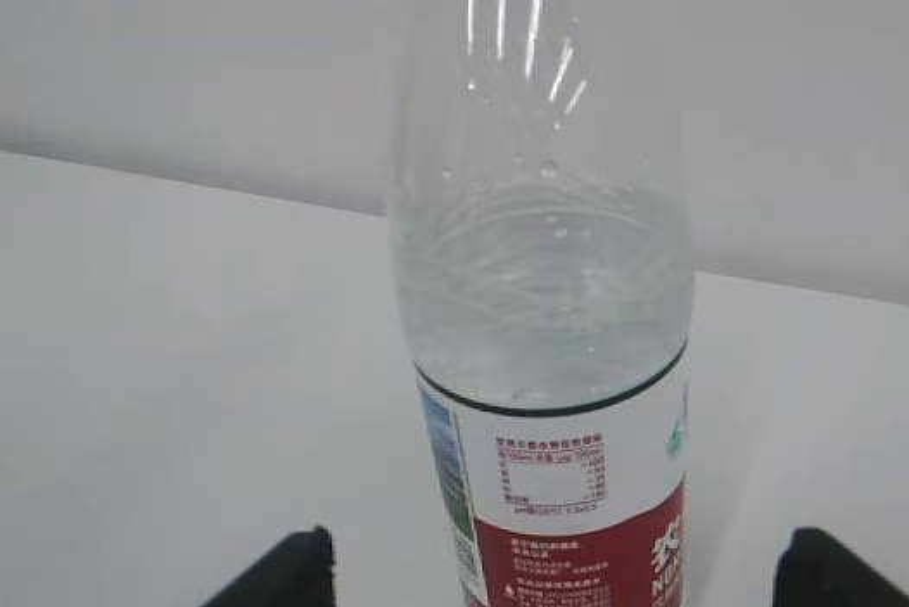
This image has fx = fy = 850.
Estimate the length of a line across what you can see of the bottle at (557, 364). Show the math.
True size: about 5.7 cm
Opposite edges: (418, 374), (684, 355)
Size in the image = sqrt((684 - 418)^2 + (374 - 355)^2) = 267 px
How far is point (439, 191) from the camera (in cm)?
15.8
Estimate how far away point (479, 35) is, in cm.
43.4
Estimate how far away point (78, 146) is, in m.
0.62
